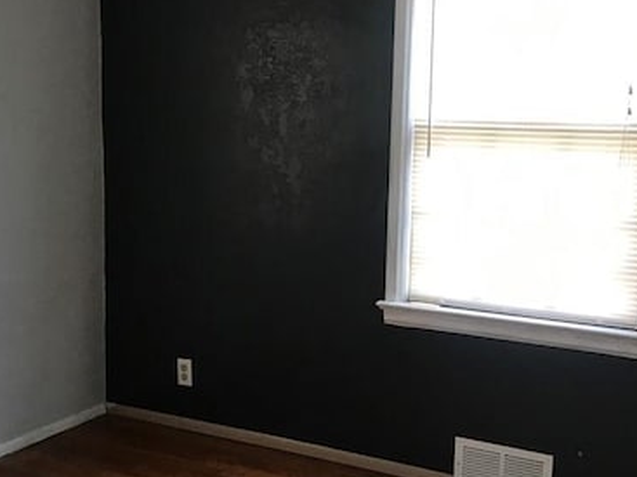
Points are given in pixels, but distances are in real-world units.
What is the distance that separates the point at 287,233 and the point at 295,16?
2.87 ft

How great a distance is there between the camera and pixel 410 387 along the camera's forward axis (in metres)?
3.41

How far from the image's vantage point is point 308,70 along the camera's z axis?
3429 millimetres

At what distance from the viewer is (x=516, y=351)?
319cm

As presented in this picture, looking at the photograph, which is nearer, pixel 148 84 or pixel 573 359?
pixel 573 359

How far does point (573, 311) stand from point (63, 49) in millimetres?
2336

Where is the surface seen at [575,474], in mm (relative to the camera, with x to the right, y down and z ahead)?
(920, 846, 3146)

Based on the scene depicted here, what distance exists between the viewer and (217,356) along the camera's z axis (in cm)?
379

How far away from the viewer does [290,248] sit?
3575mm

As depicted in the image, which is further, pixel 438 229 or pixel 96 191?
pixel 96 191

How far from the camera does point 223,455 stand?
3.61 meters

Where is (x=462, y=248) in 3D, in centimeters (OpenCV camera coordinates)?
(54, 4, 324)

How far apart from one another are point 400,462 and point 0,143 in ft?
6.69

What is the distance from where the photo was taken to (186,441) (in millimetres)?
3755

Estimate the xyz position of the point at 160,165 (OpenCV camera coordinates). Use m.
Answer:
(-0.70, -0.32, 3.80)

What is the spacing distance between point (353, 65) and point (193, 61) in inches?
29.5

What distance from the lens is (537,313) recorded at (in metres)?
3.15

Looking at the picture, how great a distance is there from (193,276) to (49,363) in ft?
2.41

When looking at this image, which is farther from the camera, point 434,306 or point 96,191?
point 96,191

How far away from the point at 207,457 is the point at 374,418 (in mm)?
714

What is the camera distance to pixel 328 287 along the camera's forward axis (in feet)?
11.5
